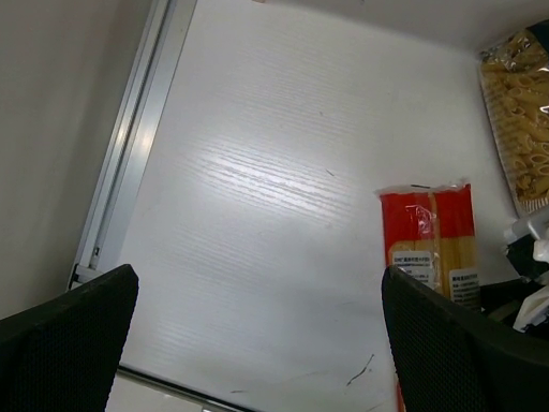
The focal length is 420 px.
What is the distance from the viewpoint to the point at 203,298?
0.417 meters

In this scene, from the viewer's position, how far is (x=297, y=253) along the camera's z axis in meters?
0.413

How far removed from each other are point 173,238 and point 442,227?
256mm

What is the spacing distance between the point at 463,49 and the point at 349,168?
15.9 centimetres

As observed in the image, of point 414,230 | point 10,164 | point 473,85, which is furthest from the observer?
point 10,164

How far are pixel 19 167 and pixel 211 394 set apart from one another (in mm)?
306

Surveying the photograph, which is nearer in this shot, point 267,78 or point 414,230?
point 414,230

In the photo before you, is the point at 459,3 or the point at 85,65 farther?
the point at 85,65

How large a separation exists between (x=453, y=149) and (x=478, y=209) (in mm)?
63

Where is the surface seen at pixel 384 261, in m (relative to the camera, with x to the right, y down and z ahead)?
(0.107, 0.054, 0.408)

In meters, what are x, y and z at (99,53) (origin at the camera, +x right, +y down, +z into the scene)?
(-0.182, -0.159, 0.441)

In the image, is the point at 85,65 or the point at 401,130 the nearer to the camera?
the point at 401,130

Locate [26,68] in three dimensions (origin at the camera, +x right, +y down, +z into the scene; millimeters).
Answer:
(-258, -143, 439)

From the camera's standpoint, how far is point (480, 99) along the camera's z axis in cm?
40.8

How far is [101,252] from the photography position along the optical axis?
0.429 meters

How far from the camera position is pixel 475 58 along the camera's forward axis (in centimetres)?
40.9

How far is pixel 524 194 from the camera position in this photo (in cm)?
36.8

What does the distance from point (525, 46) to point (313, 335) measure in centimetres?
32.0

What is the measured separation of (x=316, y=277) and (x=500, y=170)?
0.205 metres

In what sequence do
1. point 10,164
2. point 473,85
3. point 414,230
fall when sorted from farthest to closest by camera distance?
point 10,164 > point 473,85 > point 414,230

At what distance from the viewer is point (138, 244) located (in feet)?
1.381

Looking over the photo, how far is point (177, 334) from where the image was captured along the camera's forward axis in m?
0.417

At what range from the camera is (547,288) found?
0.238 m
